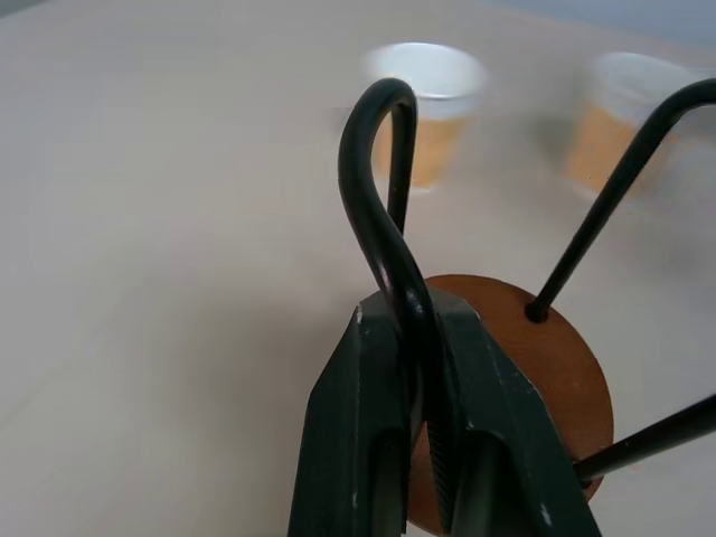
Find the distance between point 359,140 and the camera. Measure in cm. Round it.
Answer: About 7 cm.
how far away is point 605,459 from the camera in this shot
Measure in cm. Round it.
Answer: About 11 cm.
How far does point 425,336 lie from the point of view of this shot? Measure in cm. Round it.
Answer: About 7 cm.
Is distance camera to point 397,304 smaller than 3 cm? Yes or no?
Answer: No.
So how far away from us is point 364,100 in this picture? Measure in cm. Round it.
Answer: About 8 cm.
